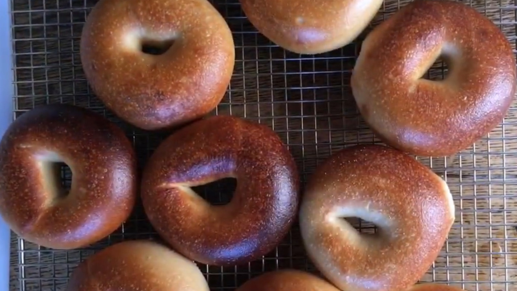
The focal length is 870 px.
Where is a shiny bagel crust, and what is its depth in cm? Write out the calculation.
Location: (216, 162)
Opposite edges: (142, 192), (297, 189)
Size in the image = √((297 - 142)² + (192 - 189)²) = 155 px
Real size ≈ 10.2 cm
Depth = focal length · real size / size in the image = 870 · 10.2 / 155 = 57.3 cm
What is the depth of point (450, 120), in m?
0.558
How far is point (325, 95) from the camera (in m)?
0.617
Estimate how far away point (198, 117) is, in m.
0.581
